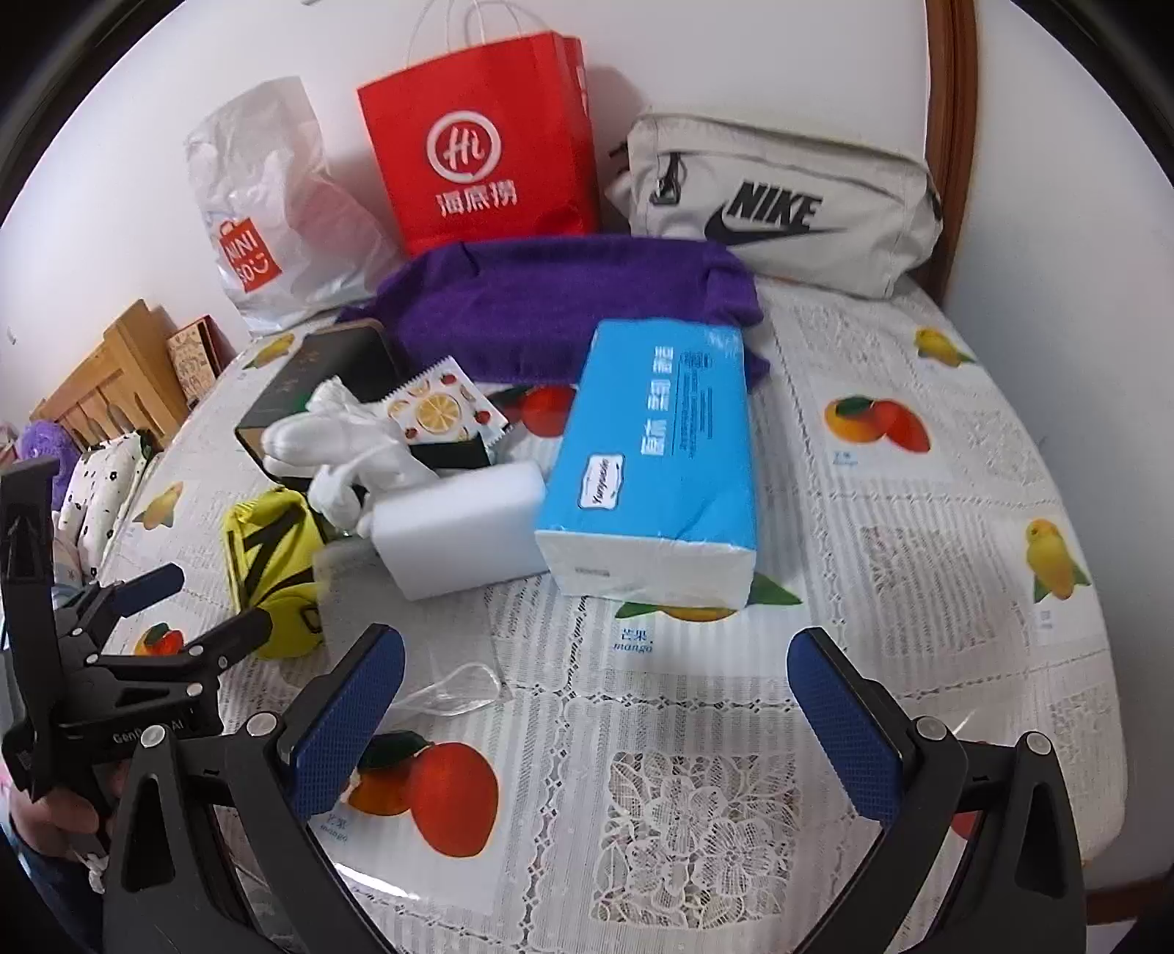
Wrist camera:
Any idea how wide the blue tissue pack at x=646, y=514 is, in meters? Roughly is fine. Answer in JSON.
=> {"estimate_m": 0.08}
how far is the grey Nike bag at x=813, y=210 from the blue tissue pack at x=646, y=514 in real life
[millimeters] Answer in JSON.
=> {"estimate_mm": 380}
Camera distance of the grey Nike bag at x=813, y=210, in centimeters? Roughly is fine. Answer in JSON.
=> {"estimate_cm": 33}
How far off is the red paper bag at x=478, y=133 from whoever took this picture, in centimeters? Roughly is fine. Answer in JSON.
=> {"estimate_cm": 34}
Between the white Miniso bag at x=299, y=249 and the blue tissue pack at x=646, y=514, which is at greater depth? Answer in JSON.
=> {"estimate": "white Miniso bag"}
